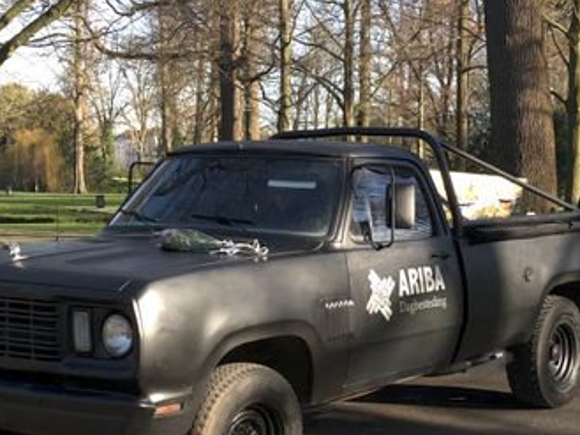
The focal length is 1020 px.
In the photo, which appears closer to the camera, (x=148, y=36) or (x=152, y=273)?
(x=152, y=273)

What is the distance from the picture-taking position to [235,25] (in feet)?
67.6

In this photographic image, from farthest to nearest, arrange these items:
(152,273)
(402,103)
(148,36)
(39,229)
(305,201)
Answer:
1. (402,103)
2. (39,229)
3. (148,36)
4. (305,201)
5. (152,273)

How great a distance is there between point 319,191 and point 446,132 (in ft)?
120

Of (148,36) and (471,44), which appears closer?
(148,36)

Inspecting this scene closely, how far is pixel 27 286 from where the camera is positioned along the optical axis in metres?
5.00

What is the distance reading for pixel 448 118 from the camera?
146 feet

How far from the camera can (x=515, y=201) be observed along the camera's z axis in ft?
27.0

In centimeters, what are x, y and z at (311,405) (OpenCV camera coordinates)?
(12, 104, 562)

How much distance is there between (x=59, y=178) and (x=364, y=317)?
78.0 meters

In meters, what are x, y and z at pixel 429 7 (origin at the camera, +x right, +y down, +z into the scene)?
(4.33, -6.54, 31.57)

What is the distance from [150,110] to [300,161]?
65.7 meters

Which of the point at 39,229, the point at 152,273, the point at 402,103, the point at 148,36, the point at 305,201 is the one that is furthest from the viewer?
the point at 402,103

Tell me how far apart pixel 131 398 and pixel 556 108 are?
4362cm

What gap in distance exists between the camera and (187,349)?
4.79 meters

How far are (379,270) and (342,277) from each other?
0.34 m

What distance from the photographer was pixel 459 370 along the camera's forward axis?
670 cm

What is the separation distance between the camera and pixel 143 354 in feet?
15.2

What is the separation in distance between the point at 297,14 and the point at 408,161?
22.9 metres

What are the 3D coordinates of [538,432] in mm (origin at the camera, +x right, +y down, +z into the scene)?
(1715, 1494, 6867)

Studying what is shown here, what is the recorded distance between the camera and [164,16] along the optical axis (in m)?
18.2

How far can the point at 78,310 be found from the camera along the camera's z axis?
483 centimetres
